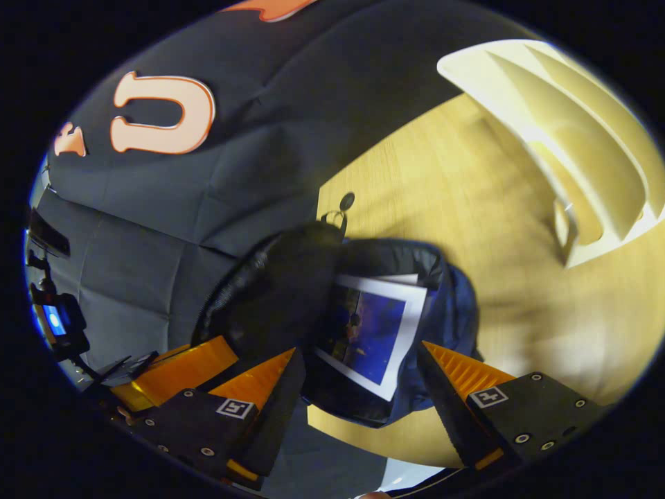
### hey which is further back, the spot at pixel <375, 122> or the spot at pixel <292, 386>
spot at pixel <375, 122>

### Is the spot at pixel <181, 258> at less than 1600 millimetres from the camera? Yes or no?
yes

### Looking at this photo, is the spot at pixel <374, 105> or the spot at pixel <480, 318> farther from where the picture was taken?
spot at pixel <374, 105>

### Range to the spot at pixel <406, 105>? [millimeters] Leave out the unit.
377

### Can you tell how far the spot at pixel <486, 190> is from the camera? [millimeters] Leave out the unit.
260

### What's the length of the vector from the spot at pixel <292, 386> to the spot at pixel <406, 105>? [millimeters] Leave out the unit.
564

